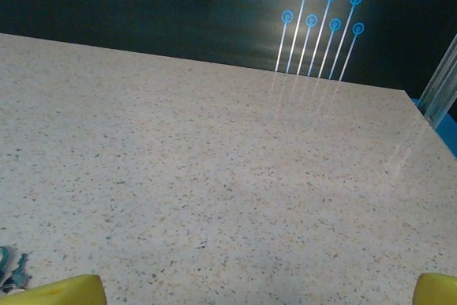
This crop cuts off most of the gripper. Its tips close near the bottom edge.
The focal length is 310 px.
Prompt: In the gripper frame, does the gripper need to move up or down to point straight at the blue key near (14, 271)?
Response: down

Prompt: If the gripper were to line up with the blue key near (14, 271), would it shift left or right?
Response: left

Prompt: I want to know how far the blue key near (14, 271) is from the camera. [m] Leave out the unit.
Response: 0.212

